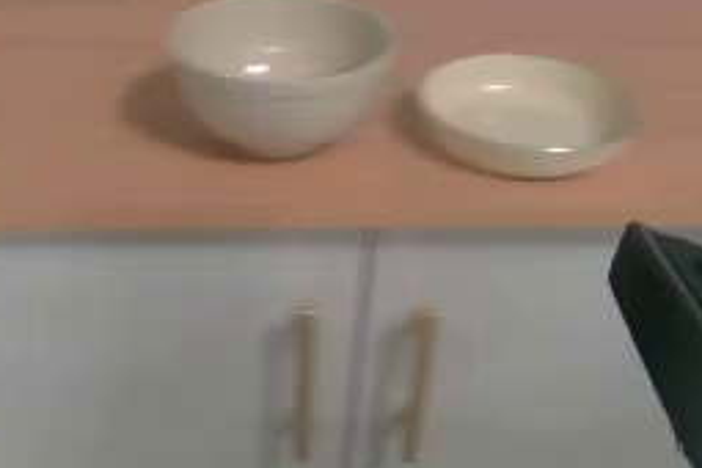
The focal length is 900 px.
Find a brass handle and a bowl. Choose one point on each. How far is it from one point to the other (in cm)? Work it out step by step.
Brass handle: at (425, 315), depth ≈ 57.7 cm
Bowl: at (276, 53), depth ≈ 61.3 cm
Difference across the image ≈ 20.0 cm
Depth difference = 61.3 - 57.7 = 3.6 cm
Distance = sqrt(difference across the image^2 + depth difference^2) = sqrt(20.0^2 + 3.6^2) = 20.3 cm
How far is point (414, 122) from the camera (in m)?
0.583
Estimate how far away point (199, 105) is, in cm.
52.2
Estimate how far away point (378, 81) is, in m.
0.518
